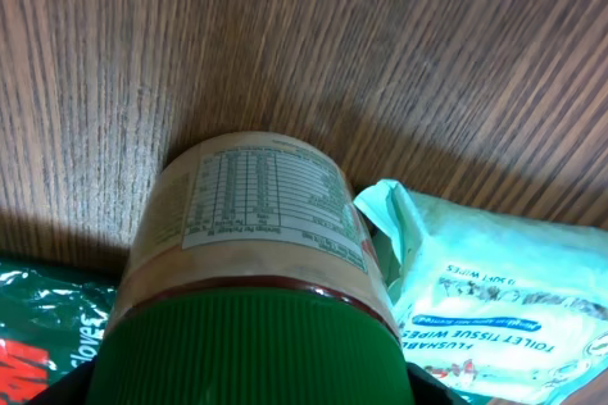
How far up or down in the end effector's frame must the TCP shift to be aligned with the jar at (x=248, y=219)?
3.7 centimetres up
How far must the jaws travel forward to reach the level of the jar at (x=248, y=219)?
About 0.7 centimetres
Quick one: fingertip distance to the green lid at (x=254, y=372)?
About 3.6 centimetres
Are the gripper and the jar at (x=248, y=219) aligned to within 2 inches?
Yep
